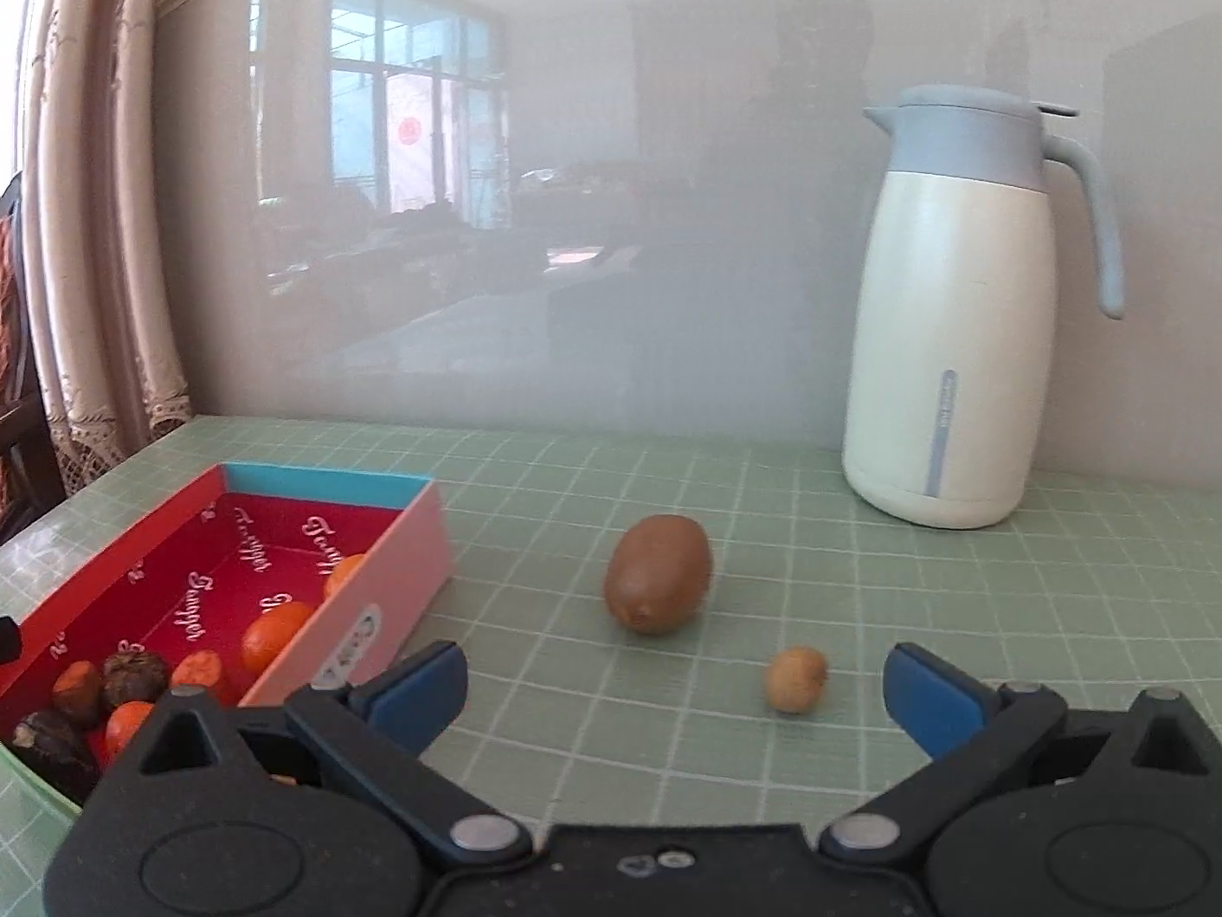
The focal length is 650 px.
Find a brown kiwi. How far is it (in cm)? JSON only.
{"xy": [660, 562], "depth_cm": 27.4}
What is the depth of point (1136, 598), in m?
0.293
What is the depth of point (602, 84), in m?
0.404
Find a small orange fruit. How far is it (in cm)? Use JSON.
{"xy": [271, 632], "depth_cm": 22.0}
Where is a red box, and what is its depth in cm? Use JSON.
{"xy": [247, 538], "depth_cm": 34.0}
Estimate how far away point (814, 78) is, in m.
0.374
